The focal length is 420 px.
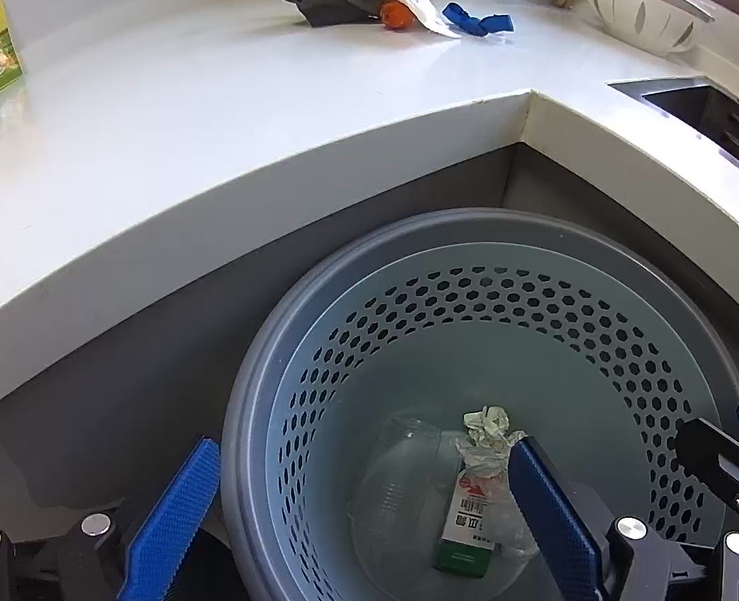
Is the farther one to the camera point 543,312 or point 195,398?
point 543,312

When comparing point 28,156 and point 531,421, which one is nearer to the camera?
point 28,156

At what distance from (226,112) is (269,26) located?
8.47 inches

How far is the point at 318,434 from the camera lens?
0.797ft

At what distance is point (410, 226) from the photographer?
0.220 metres

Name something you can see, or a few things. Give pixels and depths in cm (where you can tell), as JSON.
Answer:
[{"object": "crumpled black cloth", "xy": [328, 2], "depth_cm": 28.2}, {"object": "white slotted colander", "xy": [638, 12]}, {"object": "blue rag", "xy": [474, 24], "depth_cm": 29.0}]

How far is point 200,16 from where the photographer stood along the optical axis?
1.338 feet

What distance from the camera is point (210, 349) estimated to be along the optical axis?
0.637 ft

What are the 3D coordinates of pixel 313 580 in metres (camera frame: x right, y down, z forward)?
(-0.025, 0.123, 0.153)

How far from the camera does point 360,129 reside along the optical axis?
162mm

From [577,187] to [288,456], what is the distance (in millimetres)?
230

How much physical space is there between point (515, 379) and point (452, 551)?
0.163 meters

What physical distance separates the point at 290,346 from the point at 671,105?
416 mm

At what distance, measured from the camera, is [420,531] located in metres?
0.333

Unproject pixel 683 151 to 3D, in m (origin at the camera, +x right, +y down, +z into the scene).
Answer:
(0.184, -0.091, 0.184)

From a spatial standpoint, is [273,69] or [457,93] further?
[273,69]

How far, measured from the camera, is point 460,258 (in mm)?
245

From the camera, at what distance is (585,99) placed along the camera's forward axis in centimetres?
21.4
